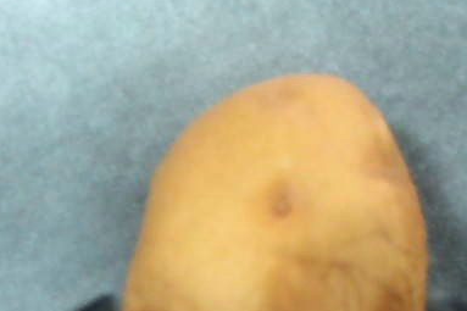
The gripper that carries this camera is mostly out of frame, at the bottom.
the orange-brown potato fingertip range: 48 mm.
